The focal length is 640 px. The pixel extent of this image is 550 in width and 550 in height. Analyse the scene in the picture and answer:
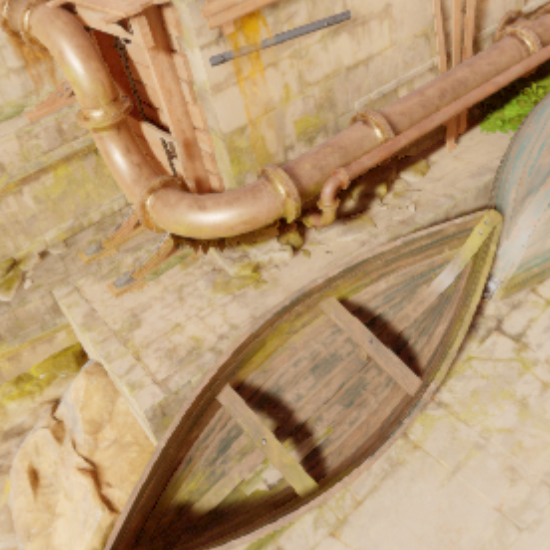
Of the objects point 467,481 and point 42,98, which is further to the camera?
point 42,98

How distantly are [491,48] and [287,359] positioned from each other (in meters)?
5.08

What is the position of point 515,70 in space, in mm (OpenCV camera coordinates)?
(3076, -2691, 8434)

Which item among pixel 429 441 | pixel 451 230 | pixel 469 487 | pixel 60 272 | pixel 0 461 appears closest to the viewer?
pixel 469 487

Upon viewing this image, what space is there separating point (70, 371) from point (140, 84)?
4.06m

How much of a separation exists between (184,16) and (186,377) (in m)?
3.84

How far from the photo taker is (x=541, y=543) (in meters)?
6.04

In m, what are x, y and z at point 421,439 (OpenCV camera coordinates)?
(1.48, 1.68, 6.99)

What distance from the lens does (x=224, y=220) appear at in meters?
7.13

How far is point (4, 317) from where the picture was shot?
27.7 feet

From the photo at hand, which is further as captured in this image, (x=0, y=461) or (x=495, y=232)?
(x=0, y=461)

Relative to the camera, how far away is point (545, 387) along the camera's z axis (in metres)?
6.95

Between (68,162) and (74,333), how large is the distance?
8.28ft

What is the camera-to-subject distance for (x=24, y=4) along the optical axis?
7.60 metres

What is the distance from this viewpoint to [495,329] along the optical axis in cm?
754

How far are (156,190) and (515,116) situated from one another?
5612mm

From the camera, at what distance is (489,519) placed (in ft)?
20.6

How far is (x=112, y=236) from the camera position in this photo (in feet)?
29.8

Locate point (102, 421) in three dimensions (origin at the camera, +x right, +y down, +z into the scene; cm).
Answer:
(-211, 173, 766)

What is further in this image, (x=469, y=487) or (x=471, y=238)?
(x=471, y=238)

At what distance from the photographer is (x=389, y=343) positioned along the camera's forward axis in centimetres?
776

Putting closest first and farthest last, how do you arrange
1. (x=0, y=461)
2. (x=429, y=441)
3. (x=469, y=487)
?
(x=469, y=487)
(x=429, y=441)
(x=0, y=461)

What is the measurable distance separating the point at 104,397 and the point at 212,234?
242cm
